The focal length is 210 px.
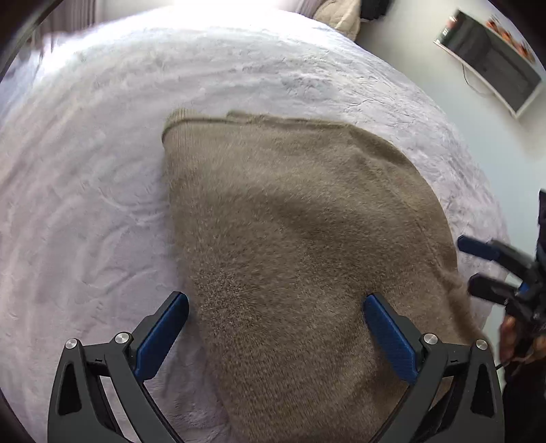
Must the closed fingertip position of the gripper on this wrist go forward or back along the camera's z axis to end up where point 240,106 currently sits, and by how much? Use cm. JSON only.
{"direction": "forward", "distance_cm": 8.1}

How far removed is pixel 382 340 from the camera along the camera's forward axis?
8.3cm

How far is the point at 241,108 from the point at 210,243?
185 mm

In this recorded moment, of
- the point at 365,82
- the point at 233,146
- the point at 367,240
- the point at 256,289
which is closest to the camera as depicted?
the point at 256,289

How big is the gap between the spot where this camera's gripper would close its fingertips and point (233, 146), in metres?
0.097

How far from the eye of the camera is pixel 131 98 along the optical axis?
0.606 ft

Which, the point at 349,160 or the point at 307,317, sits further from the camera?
the point at 349,160

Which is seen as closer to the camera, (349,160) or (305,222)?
(305,222)

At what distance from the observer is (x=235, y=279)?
3.60 inches

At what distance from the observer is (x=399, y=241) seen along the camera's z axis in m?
0.117

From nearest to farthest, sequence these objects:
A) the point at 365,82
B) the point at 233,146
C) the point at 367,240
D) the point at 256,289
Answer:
the point at 256,289
the point at 367,240
the point at 233,146
the point at 365,82

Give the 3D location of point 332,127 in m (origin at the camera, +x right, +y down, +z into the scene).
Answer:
(0.053, -0.095, 0.168)

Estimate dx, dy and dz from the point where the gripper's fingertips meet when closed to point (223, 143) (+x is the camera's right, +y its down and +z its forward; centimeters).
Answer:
(-3.4, -9.6, 0.1)

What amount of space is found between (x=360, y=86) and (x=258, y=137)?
1.102 ft

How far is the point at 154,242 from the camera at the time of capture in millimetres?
120

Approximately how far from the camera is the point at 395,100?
13.47 inches

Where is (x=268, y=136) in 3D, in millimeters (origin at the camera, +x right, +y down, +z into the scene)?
(-4, -73, 148)

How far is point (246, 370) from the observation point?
0.076m

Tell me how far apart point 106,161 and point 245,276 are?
174 mm

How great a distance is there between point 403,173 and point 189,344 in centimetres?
20.7

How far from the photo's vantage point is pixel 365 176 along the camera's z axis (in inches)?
5.47

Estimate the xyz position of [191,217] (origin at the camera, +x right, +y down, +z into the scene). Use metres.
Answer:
(-0.042, -0.008, 0.102)

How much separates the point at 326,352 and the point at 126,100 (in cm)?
32.6

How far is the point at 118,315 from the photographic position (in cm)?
9.6

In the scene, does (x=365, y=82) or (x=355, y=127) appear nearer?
(x=355, y=127)

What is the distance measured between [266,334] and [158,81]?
1.067ft

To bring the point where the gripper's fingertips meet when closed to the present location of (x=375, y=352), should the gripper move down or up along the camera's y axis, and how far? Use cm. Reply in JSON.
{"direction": "down", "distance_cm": 2.9}
